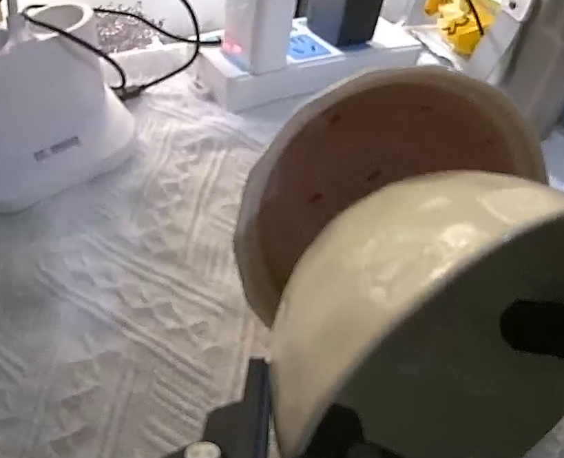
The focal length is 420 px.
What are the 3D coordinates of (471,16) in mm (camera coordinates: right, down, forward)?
(163, -188, 308)

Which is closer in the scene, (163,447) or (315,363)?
(315,363)

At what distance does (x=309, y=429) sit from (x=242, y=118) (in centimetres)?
21.9

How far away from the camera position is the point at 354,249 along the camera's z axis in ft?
0.290

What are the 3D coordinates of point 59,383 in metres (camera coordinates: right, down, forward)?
(-0.088, 0.060, 0.142)

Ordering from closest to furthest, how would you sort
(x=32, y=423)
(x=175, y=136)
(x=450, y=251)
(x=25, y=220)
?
(x=450, y=251) → (x=32, y=423) → (x=25, y=220) → (x=175, y=136)

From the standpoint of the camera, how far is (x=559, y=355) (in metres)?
0.114

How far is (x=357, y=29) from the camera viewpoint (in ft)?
0.939

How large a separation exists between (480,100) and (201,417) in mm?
148

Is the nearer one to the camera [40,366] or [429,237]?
[429,237]

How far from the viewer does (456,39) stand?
31.8 centimetres

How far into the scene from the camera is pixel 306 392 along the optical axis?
0.246ft

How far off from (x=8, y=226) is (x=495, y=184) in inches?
8.30

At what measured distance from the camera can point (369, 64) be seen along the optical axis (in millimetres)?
304

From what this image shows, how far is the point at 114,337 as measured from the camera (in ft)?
0.524

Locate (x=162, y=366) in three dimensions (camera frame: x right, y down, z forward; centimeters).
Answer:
(-4.8, 5.4, 15.6)

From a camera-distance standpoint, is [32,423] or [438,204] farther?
[32,423]

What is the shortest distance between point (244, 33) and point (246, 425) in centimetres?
22.5

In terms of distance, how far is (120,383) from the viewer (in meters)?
0.148

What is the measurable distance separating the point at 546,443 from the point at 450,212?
15.6cm

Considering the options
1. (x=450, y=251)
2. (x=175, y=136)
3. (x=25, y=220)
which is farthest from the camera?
(x=175, y=136)

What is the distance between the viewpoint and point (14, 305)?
6.24 inches

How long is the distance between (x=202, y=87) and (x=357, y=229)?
0.219 metres
